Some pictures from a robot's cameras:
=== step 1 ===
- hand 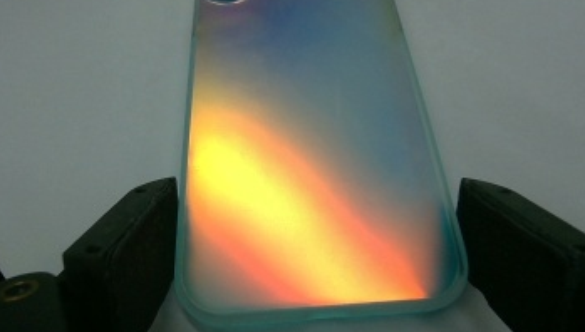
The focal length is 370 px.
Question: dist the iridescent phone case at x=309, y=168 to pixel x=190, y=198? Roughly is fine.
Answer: 3 centimetres.

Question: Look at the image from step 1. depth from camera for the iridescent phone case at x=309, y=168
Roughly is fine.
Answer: 10 centimetres.

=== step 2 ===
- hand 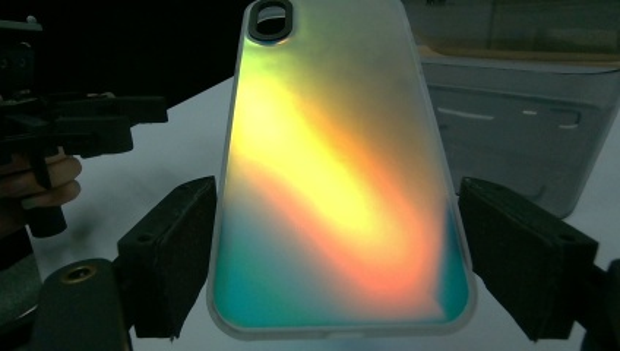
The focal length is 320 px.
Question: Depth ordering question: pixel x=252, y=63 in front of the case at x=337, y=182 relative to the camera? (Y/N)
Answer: N.

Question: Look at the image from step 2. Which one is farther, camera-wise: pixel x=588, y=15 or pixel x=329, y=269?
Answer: Pixel x=588, y=15.

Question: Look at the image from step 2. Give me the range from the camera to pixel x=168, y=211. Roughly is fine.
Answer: 8 centimetres.

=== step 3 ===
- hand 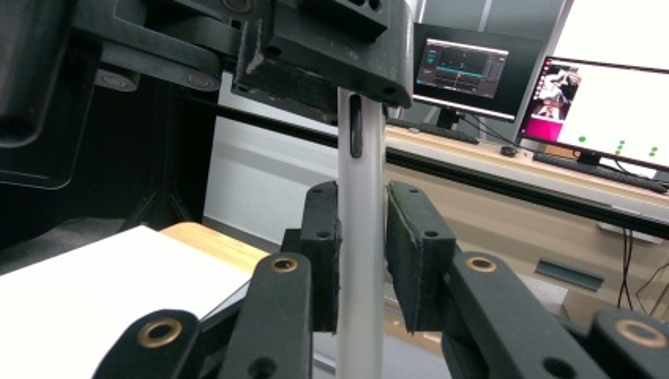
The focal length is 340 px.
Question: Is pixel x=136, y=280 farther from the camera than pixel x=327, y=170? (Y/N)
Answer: N.

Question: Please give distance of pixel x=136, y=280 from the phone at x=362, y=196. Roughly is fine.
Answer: 43 centimetres.

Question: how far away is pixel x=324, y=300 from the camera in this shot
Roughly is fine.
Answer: 7 centimetres.

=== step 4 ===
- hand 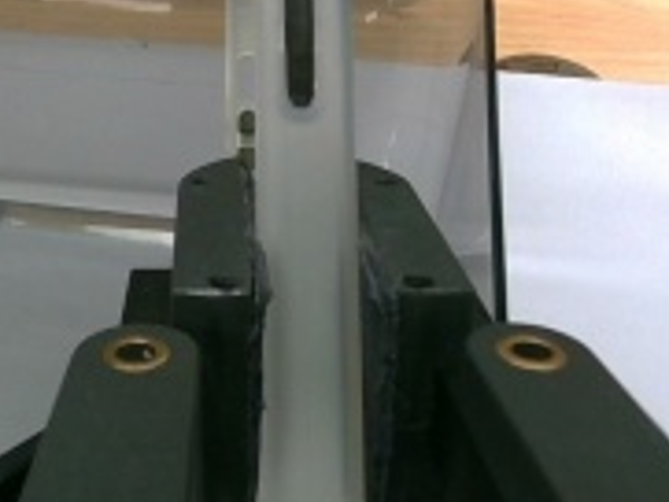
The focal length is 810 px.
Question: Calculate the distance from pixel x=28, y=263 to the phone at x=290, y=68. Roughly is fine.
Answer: 16 centimetres.

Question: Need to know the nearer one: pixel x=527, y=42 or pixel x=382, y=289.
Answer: Pixel x=382, y=289.

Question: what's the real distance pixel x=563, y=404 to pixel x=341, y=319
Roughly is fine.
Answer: 3 centimetres.

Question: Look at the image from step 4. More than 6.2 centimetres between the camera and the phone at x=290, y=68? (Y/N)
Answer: Y.

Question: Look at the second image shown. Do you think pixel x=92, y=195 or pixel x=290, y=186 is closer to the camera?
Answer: Pixel x=290, y=186.

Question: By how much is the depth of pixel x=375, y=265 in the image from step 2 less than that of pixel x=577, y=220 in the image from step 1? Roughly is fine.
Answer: 3 centimetres.

